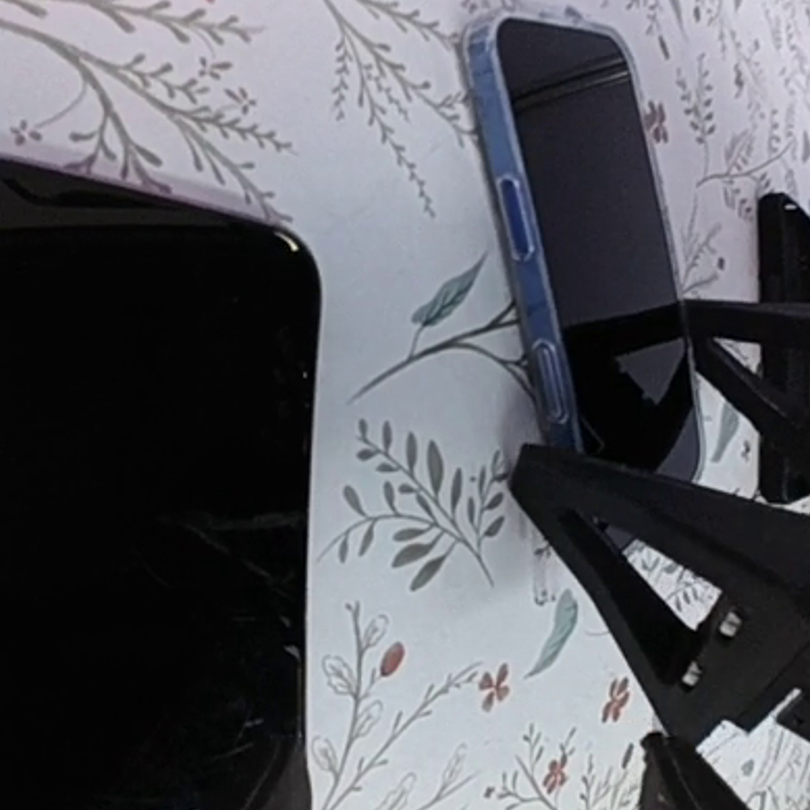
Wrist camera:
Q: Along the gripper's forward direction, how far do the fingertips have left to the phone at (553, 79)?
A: 13.2 cm.
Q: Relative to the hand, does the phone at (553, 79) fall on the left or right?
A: Right.
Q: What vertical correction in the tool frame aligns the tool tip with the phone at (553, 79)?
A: 9.2 cm up.
